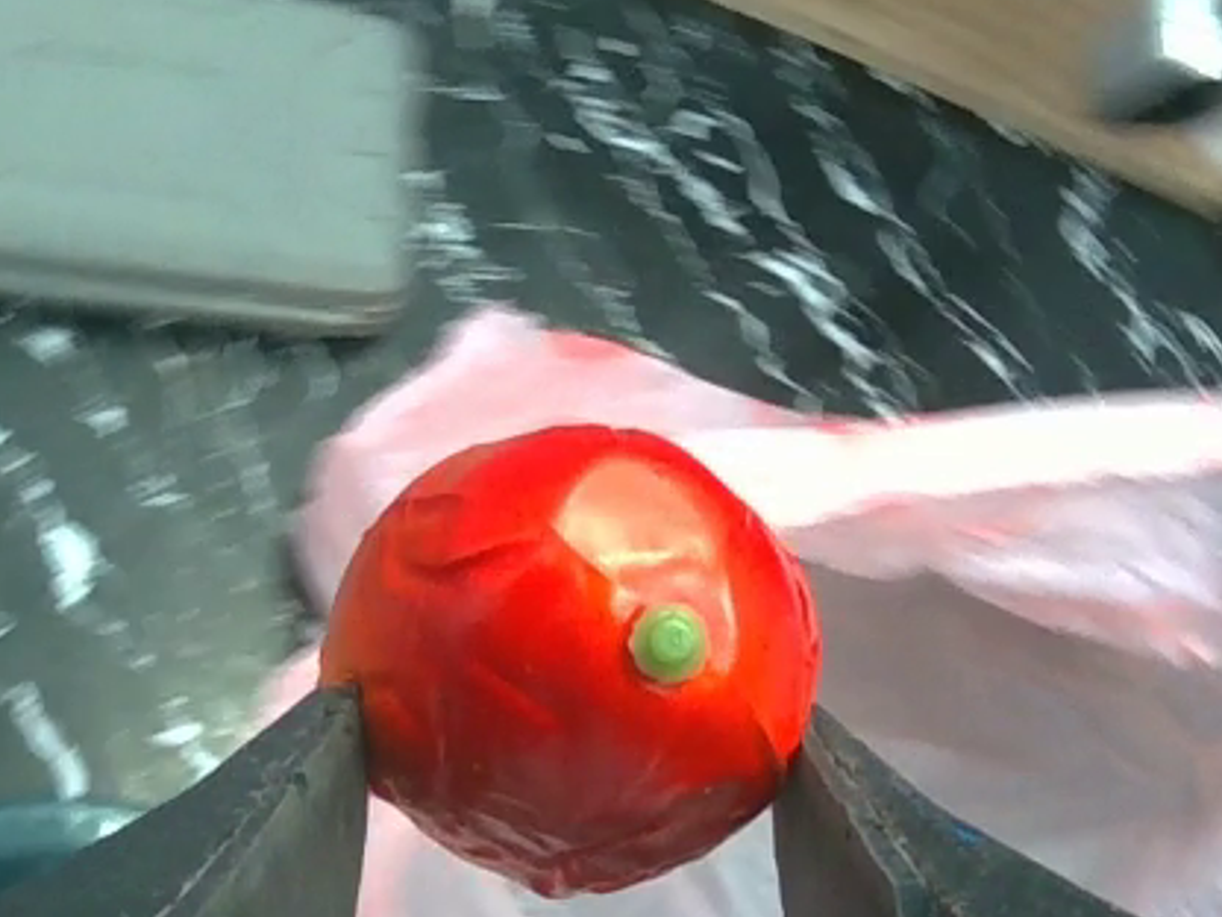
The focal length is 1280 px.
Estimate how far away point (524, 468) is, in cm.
12.9
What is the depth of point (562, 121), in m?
0.542
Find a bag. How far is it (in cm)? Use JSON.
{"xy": [1056, 548], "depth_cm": 32.8}
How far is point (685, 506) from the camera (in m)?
0.128
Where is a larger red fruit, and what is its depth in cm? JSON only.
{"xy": [571, 630], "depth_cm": 12.2}
